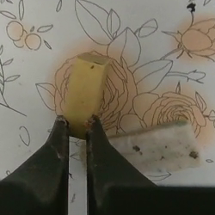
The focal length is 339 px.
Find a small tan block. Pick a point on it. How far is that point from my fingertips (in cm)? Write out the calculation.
Where the fingertips would meet: at (79, 123), depth ≈ 14.9 cm
Small tan block: at (89, 92), depth ≈ 13.9 cm
Ahead = object depth − fingertip depth = 13.9 − 14.9 = -1.0 cm
Right of the fingertips ≈ 0.4 cm
Down from the fingertips ≈ -1.4 cm
Total distance = √(ahead² + right² + down²) = √((-1.0)² + 0.4² + (-1.4)²) = 1.8 cm
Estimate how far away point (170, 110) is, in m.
0.159
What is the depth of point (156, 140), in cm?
15.9
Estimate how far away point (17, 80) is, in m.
0.172
